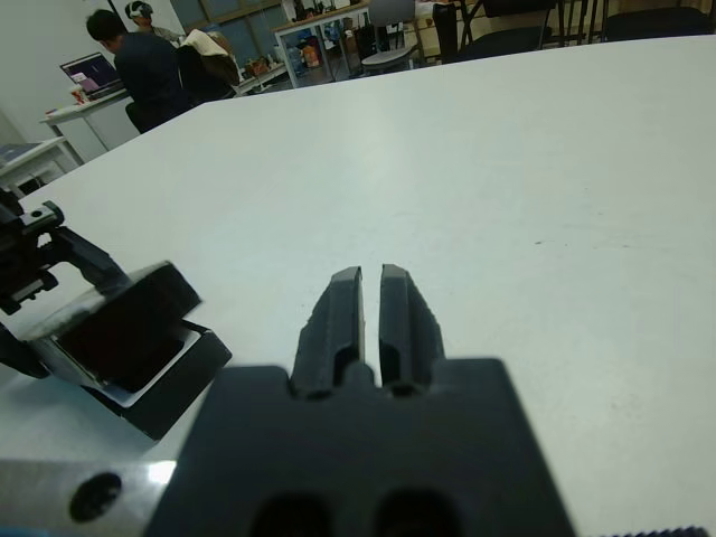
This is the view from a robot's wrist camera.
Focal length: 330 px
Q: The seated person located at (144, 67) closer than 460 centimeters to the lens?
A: yes
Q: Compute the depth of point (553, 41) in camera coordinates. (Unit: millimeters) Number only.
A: 2404
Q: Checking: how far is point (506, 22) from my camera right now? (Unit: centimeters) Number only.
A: 253.9
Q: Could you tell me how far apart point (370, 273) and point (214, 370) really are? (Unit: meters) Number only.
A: 0.102
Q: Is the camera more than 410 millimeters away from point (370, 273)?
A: no
